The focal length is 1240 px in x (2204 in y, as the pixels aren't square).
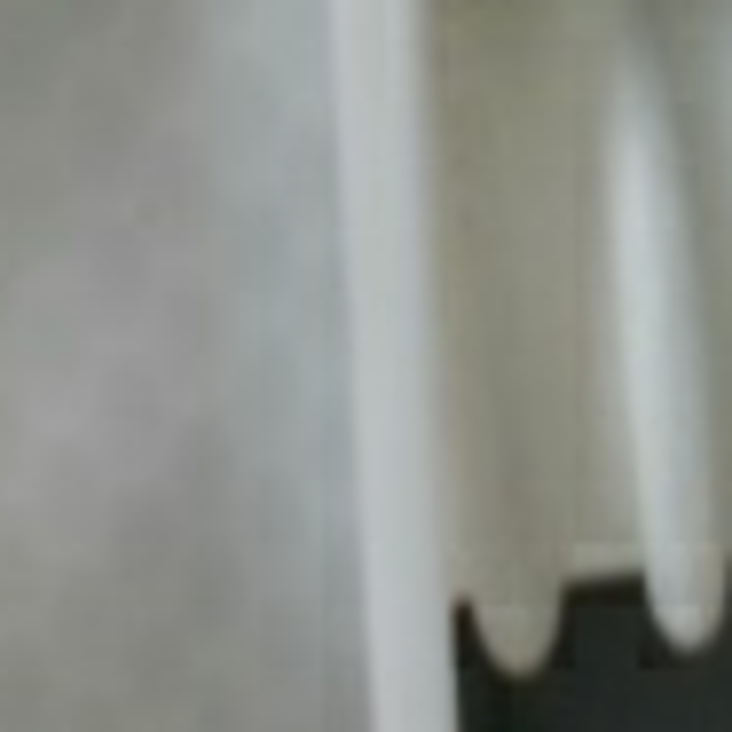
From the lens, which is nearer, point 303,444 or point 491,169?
point 491,169

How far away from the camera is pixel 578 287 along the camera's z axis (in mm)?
68

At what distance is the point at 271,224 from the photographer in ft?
0.335

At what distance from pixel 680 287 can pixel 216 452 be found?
5.0 cm

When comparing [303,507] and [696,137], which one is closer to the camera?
[696,137]

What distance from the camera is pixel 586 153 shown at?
6.7 centimetres

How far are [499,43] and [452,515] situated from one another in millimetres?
15

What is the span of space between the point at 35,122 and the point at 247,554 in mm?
27

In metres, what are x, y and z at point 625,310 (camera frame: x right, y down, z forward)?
(0.014, -0.002, 0.067)

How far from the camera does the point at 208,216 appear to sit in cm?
10.2

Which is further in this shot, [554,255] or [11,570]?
[11,570]

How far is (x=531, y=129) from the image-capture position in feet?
0.222

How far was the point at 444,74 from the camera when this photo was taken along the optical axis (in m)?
0.069

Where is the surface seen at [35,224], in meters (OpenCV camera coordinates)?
(-0.027, -0.007, 0.103)

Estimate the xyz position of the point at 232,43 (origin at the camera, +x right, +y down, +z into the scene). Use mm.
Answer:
(-11, -14, 99)

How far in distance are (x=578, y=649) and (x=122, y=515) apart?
4.0 cm

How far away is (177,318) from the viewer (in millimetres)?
104

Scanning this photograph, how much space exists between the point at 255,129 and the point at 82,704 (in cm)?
3.3

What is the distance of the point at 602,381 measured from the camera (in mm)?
69

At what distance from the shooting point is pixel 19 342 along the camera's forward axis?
10.5 cm
